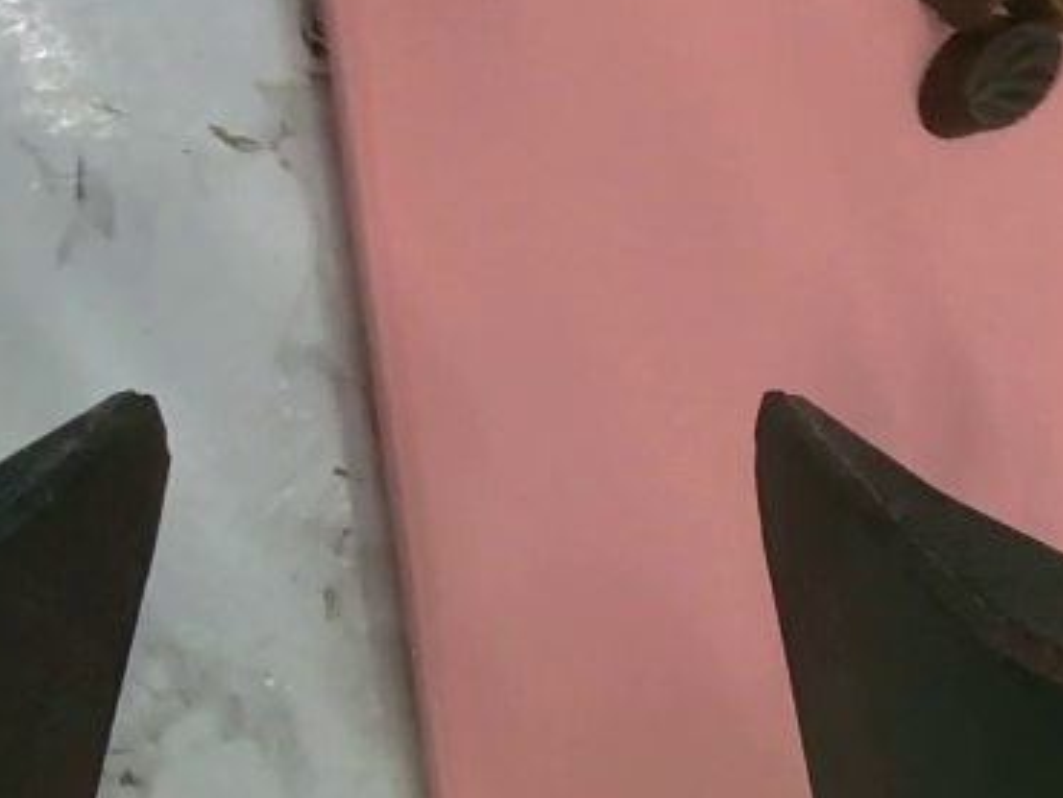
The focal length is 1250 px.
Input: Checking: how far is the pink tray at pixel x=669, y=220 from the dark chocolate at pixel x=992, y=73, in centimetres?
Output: I get 8.3 centimetres.
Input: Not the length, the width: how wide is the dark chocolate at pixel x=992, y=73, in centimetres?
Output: Maybe 2.1 centimetres.
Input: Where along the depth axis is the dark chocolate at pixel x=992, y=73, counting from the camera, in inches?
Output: Its depth is about 10.9 inches.
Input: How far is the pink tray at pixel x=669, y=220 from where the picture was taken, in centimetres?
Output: Around 26.2 centimetres.
